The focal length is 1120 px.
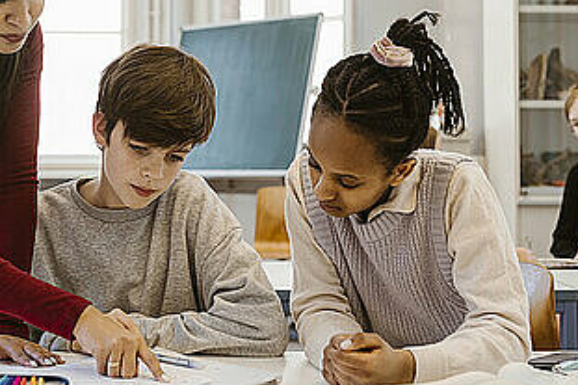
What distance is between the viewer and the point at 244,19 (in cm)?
621

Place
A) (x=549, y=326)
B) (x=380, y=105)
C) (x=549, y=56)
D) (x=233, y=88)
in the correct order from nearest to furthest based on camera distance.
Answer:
(x=380, y=105) → (x=549, y=326) → (x=549, y=56) → (x=233, y=88)

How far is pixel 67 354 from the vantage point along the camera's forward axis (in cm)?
151

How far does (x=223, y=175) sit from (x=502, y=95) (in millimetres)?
1538

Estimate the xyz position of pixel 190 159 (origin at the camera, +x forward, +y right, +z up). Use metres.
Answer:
(5.67, -0.50, 0.17)

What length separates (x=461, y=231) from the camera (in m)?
1.51

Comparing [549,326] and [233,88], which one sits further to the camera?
[233,88]

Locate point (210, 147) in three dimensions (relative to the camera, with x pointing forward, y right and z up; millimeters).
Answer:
(5702, -398, 228)

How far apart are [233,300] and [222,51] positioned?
4.28m

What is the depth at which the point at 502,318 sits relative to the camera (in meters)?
1.46

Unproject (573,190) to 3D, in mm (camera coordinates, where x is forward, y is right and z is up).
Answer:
(3780, 930, 8)

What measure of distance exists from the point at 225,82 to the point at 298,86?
44cm

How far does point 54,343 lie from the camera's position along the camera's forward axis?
1566 millimetres

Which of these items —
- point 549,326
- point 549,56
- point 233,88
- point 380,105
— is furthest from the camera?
point 233,88

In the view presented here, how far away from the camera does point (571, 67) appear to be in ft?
15.3

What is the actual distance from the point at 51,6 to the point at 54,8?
0.03 meters

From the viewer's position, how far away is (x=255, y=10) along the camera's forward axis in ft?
20.7

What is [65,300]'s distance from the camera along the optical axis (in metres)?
1.29

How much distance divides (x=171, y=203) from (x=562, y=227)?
7.78ft

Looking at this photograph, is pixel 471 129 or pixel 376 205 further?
pixel 471 129

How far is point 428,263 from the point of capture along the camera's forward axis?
5.17 ft

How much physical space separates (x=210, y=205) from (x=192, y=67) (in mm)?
212
